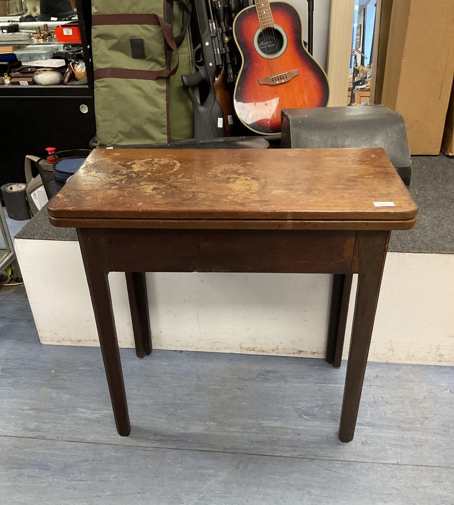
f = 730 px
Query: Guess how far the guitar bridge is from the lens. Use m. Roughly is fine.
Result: 2.9 m.
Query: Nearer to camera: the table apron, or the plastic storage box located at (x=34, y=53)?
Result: The table apron.
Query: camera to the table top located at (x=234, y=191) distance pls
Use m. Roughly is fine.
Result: 1.8 m.
